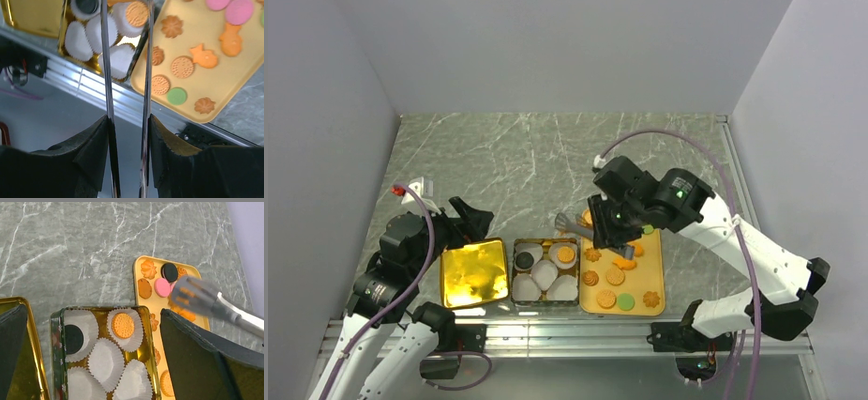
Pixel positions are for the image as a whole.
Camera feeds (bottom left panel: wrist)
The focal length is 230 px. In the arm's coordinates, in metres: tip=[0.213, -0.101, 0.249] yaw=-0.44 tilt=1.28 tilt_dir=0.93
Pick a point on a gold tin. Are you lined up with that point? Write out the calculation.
Gold tin: at (55, 367)
Going straight down, the gripper lands at: (10, 342)
Gap right in the picture ~ 0.065 m
Gap up in the picture ~ -0.034 m
Picture right, in the arm's axes = (cos(yaw), sin(yaw)) = (cos(-0.44), sin(-0.44)) = (0.905, -0.426)
Picture up, in the arm's axes = (-sin(yaw), cos(yaw)) = (0.426, 0.905)
Move = gap right * picture right + gap up * picture up = 0.065 * (0.905, -0.426) + (-0.034) * (0.426, 0.905) = (0.044, -0.058) m
New position = tip + move = (0.213, -0.101) + (0.044, -0.058) = (0.257, -0.159) m
Distance to move = sqrt(0.044**2 + (-0.058)**2) = 0.073 m
Lined up (within 0.02 m)? 0.073 >= 0.02, so no
